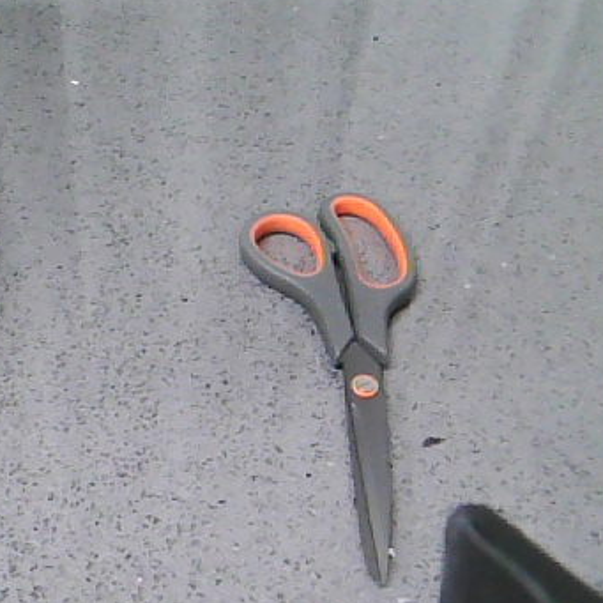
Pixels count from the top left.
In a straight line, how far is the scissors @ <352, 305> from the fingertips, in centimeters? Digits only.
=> 26.8
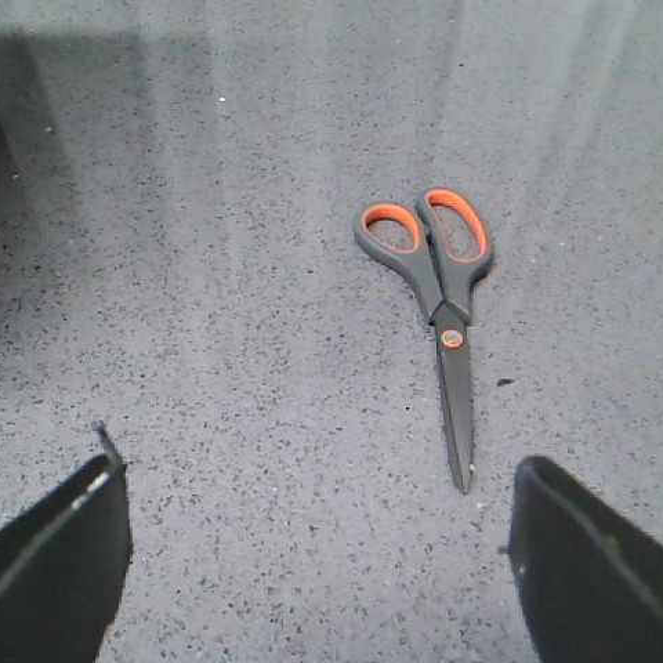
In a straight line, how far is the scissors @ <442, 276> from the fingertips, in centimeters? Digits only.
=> 26.6
